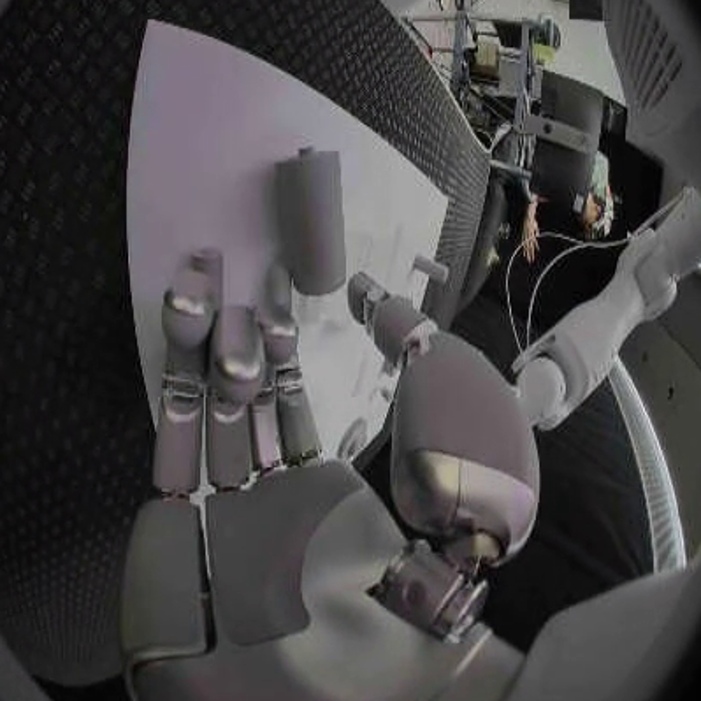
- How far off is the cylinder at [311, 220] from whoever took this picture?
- 11.0 cm
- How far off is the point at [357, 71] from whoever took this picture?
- 12.1 cm
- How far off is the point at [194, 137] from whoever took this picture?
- 7.0 cm
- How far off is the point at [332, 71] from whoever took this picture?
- 10.7 cm
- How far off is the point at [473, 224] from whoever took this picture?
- 57.6 cm
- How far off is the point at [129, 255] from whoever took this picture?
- 6.7 cm
